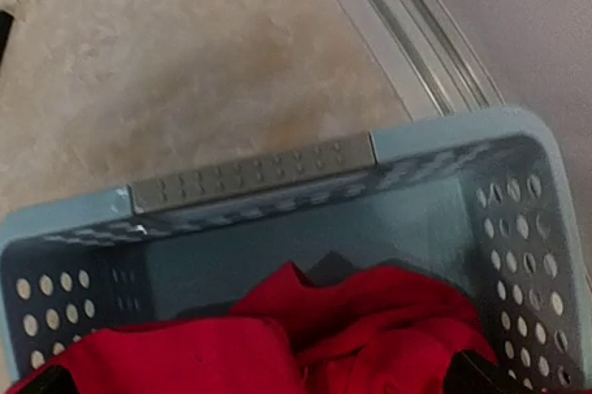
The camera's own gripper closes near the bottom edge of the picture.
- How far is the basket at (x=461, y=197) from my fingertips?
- 0.151 m
